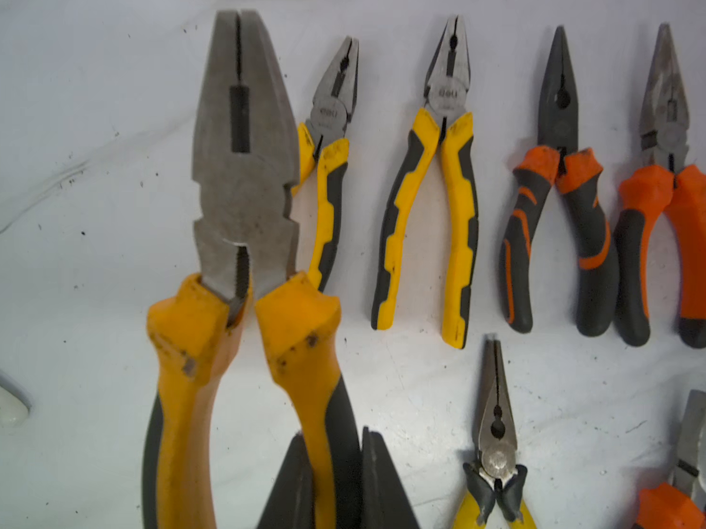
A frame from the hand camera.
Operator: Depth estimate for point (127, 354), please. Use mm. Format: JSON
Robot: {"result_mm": 191}
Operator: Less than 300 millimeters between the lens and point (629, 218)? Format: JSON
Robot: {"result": true}
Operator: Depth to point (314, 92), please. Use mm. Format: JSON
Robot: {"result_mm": 182}
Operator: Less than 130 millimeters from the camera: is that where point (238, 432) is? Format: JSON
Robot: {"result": false}
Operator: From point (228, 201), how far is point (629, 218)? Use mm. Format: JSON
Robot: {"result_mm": 211}
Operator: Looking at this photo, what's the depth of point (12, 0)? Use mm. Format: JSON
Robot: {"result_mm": 191}
